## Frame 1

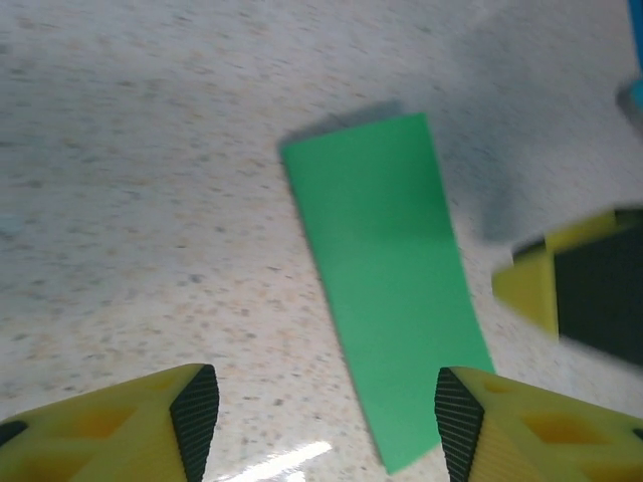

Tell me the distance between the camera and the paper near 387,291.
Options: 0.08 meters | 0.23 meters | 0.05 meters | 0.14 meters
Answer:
0.23 meters
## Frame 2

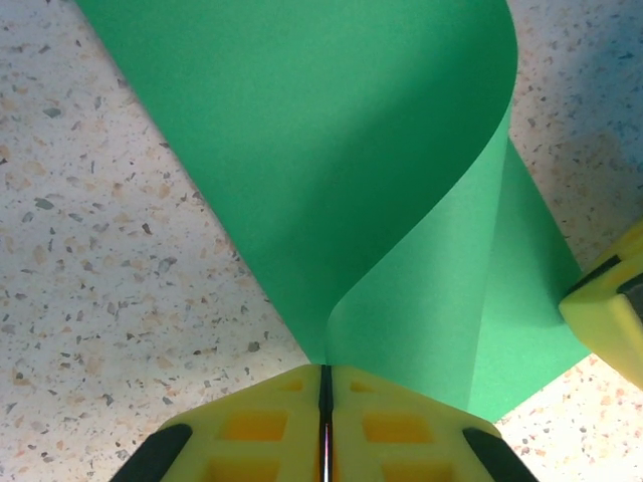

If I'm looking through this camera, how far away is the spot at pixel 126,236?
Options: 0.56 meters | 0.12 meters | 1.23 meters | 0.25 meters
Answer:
0.12 meters
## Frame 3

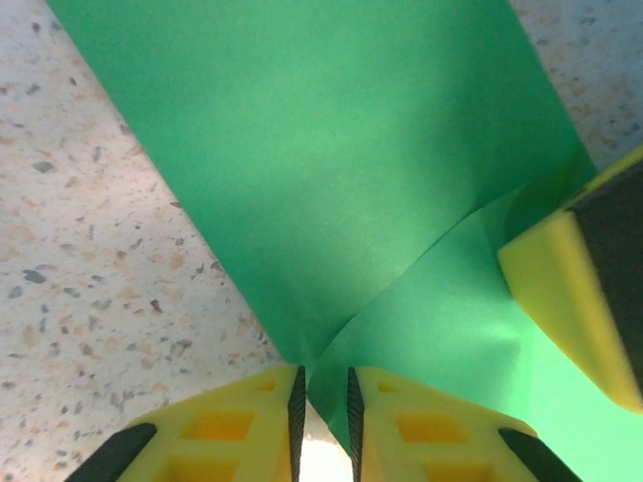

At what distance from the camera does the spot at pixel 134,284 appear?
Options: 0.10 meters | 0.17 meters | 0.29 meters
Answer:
0.10 meters
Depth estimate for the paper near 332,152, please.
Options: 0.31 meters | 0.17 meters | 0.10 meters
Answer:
0.10 meters
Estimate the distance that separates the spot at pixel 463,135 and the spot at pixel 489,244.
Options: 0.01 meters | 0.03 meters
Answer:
0.03 meters
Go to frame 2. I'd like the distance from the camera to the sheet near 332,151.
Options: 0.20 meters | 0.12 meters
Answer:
0.12 meters
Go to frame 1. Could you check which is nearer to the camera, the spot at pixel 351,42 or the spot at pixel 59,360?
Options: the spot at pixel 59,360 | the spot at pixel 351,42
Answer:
the spot at pixel 59,360
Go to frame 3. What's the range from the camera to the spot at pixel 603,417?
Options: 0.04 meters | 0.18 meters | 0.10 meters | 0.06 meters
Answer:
0.10 meters
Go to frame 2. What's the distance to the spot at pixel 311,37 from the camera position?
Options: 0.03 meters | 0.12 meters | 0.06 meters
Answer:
0.12 meters
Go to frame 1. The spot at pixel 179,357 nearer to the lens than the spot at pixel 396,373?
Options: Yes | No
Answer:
Yes
